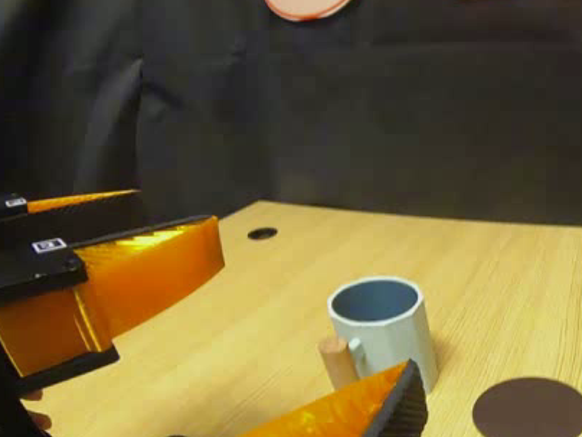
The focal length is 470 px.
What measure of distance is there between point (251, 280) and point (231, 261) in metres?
0.085

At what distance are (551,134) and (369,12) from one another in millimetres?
350

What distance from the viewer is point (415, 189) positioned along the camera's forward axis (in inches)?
28.70

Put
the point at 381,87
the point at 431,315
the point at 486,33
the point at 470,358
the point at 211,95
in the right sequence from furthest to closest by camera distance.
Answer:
the point at 211,95 → the point at 381,87 → the point at 486,33 → the point at 431,315 → the point at 470,358

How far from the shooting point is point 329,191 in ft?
2.774

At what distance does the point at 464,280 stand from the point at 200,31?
2.318 feet

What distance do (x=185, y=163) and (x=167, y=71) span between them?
0.214 m

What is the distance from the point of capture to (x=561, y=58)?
1.582ft

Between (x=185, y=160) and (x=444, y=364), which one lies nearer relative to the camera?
(x=444, y=364)

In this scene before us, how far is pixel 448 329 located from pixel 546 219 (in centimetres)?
31.2

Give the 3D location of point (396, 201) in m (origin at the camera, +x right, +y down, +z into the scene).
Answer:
(0.180, -0.033, 0.765)

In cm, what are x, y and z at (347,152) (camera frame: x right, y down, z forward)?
(9.7, -12.7, 78.0)

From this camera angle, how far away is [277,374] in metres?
0.421

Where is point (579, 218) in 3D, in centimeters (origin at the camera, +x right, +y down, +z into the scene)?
(41.1, 0.6, 56.7)

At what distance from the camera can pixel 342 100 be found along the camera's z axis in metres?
0.741

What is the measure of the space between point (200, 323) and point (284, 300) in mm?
111

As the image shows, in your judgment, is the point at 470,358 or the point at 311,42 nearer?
the point at 470,358

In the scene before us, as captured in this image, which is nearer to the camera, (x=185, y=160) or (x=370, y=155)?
(x=370, y=155)

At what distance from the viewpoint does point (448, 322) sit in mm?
437

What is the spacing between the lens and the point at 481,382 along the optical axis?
13.35 inches

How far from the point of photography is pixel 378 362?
1.069ft

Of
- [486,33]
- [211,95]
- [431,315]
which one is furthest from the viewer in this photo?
[211,95]

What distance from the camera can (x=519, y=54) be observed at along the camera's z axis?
0.517 metres
